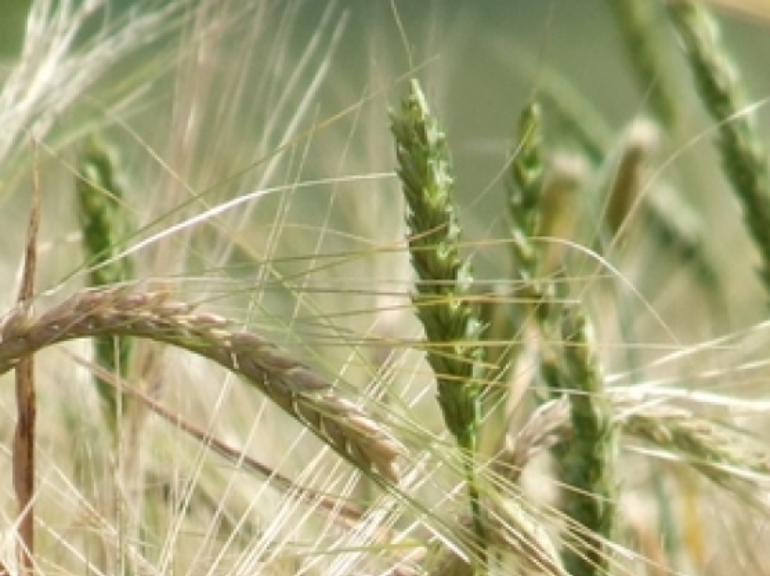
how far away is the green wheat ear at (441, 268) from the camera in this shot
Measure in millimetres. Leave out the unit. 697
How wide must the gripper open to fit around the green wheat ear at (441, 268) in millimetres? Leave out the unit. 11
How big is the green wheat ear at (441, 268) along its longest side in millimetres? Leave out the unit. 83
